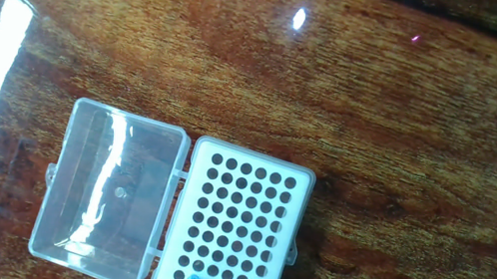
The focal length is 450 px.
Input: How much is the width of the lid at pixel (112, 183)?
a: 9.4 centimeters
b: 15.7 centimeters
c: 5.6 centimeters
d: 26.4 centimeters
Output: a
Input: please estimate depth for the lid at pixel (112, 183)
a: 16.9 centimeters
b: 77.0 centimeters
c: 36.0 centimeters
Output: c
